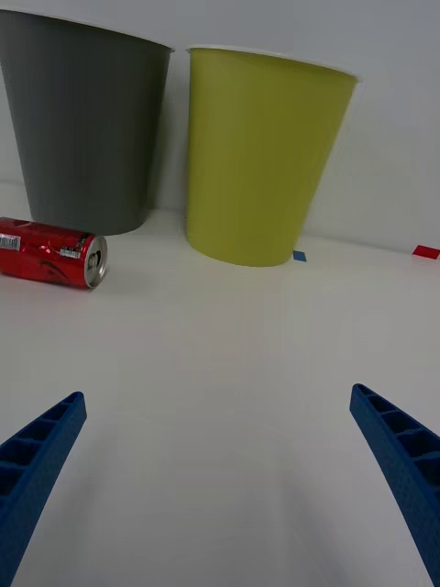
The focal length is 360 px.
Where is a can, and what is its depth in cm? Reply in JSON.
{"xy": [46, 252], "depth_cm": 32.4}
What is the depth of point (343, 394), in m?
0.280
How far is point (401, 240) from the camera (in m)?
0.625
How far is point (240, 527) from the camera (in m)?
0.181
